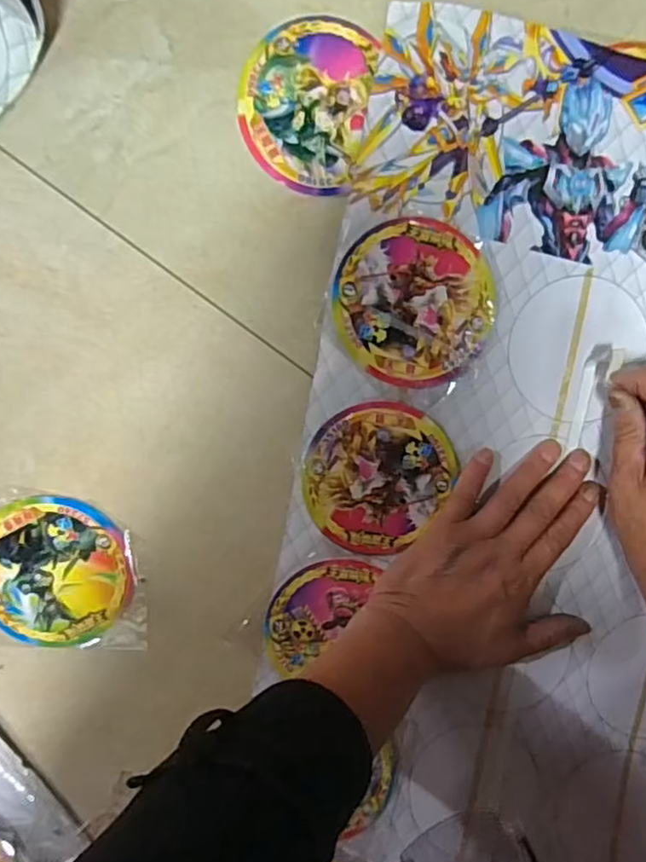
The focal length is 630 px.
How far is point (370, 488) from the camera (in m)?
0.395
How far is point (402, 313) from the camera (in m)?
0.378
